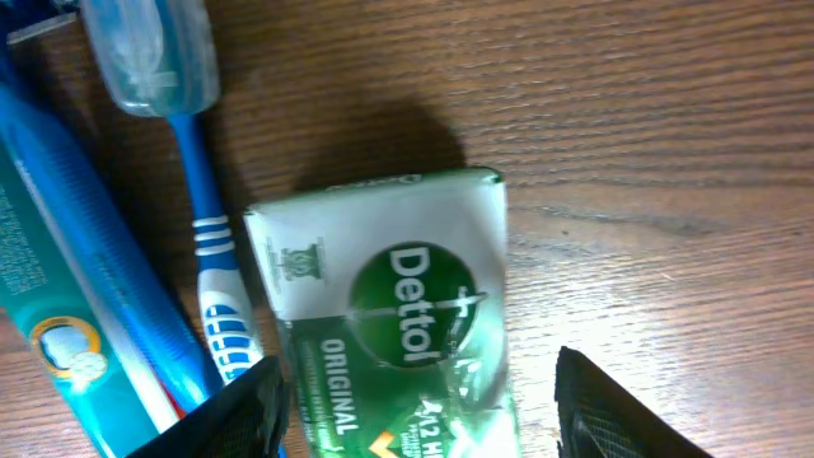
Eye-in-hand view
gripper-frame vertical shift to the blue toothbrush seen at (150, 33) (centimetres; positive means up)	+7
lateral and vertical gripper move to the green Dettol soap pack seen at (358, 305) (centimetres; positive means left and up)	[+1, +2]
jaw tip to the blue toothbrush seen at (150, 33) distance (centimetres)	9
